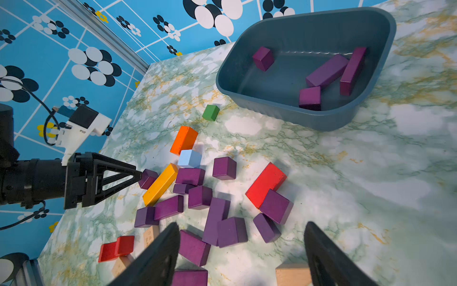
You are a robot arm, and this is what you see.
1. If the photo were rotated 90 degrees clockwise, which would be further right: the purple bar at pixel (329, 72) or the purple cube at pixel (224, 169)?
1. the purple cube
2. the purple bar
2. the purple bar
2. To help a person at the camera spot the purple bar, should I tell them it's right or left of the purple cube at pixel (224, 169)?
1. right
2. left
1. right
3. In a top-bottom mirrored copy of this photo, which side shows the purple bar, left or right?
1. left
2. right
2. right
